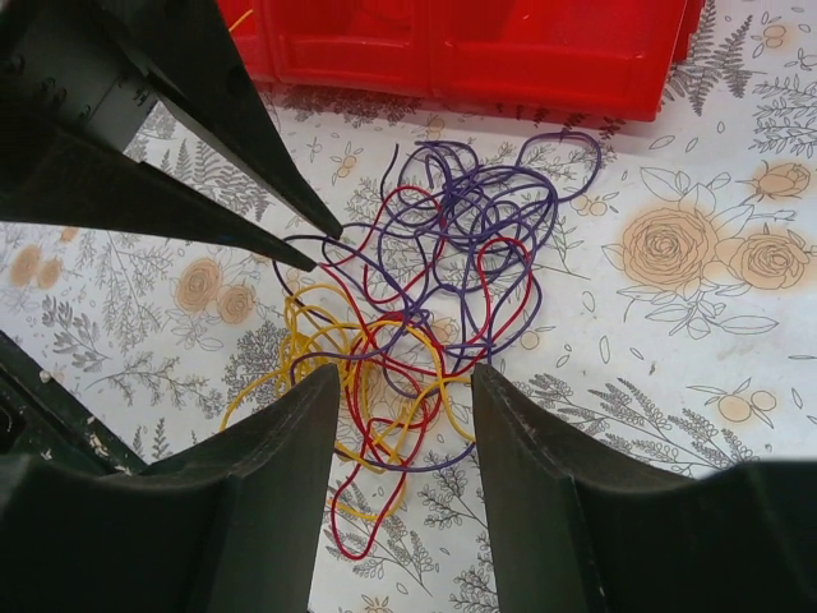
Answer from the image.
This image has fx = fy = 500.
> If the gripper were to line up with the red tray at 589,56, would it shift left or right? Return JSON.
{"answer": "right"}
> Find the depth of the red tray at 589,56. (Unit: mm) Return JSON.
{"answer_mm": 229}
